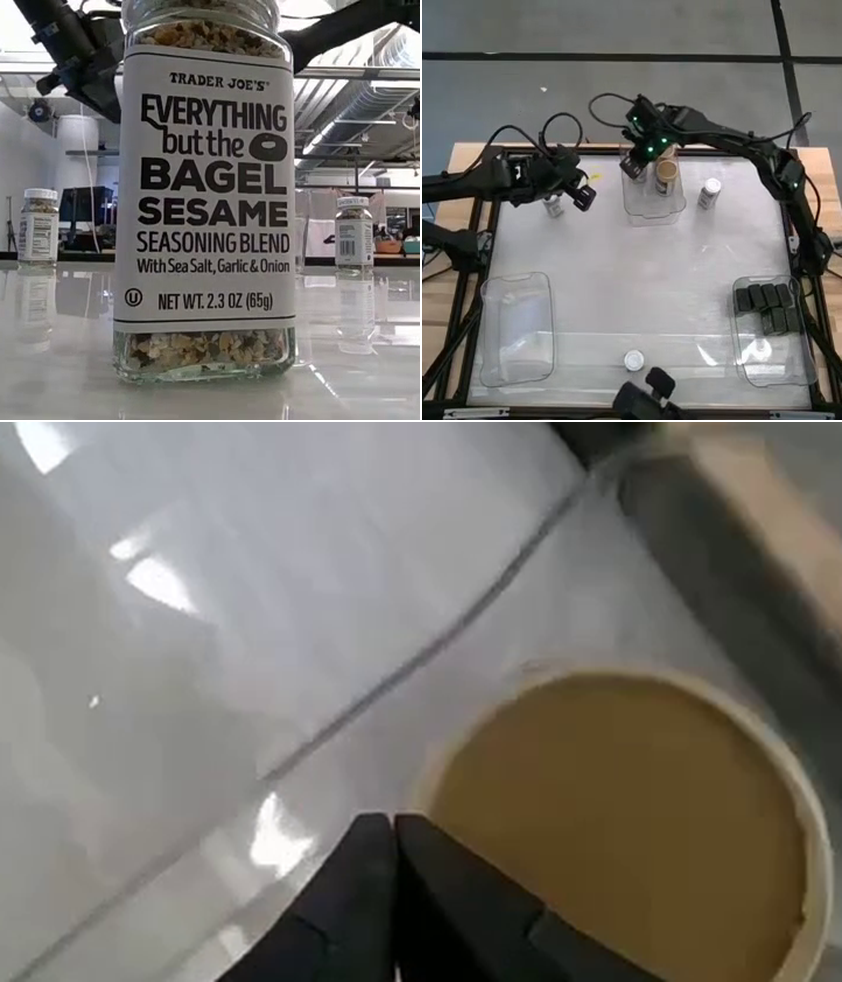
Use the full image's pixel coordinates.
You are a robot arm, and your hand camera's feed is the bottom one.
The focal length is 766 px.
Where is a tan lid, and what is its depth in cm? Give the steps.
Pixel: (640, 836)
Edges: (501, 702), (828, 940)
Apparent size = sqrt((828 - 501)^2 + (940 - 702)^2) = 404 px
True size: about 5.8 cm
Depth = focal length * true size / apparent size = 766 * 5.8 / 404 = 11.0 cm
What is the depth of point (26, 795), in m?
0.258
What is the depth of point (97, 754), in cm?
25.5
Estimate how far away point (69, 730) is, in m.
0.258
